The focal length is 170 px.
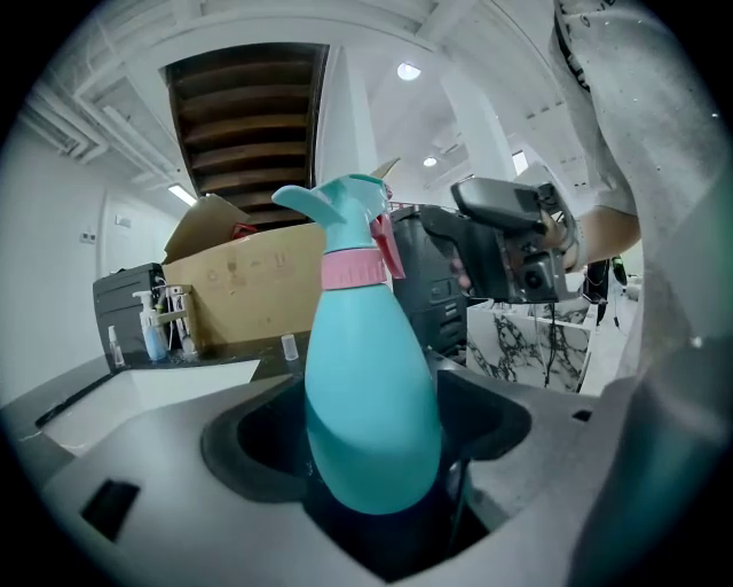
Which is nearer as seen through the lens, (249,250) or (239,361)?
(239,361)

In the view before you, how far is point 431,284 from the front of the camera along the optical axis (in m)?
0.930

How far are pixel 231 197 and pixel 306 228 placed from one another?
6.460 feet

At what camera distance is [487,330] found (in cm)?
57.3

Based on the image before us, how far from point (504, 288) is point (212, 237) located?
0.792 meters

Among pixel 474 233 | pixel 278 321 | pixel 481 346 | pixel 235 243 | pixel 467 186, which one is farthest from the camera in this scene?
pixel 481 346

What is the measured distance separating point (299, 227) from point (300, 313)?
214 millimetres

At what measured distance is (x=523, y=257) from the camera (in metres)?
0.146

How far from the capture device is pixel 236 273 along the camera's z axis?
355mm

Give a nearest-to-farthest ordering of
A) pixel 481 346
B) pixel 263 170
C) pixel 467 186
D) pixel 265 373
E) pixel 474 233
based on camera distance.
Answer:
pixel 467 186 → pixel 474 233 → pixel 265 373 → pixel 481 346 → pixel 263 170

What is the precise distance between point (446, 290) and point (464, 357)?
493mm

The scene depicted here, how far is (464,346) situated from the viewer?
3.534ft

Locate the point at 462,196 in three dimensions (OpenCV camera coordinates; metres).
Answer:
(0.058, -0.060, 0.092)

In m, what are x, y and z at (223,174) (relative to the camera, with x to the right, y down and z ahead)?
(-1.477, -1.195, 1.246)

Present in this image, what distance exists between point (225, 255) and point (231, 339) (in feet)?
0.735

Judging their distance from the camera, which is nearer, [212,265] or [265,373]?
[265,373]

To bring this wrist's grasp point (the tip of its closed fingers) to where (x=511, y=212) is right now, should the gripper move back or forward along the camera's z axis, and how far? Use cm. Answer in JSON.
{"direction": "back", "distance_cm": 1.8}

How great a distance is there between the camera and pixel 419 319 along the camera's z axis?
0.957 metres

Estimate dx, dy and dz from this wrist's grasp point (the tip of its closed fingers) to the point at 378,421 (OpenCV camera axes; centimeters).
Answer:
(-0.4, -0.6, -5.6)

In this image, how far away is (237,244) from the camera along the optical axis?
1.125 feet

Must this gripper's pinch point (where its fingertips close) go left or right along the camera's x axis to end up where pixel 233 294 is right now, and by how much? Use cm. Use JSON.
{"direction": "left", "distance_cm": 34.3}

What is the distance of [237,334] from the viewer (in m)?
0.387

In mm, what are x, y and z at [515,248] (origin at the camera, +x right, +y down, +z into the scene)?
(158, -47, 150)

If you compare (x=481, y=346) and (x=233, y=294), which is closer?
(x=233, y=294)

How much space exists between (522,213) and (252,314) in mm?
514

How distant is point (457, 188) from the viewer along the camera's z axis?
94mm

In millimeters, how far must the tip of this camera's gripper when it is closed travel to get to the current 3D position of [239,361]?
350
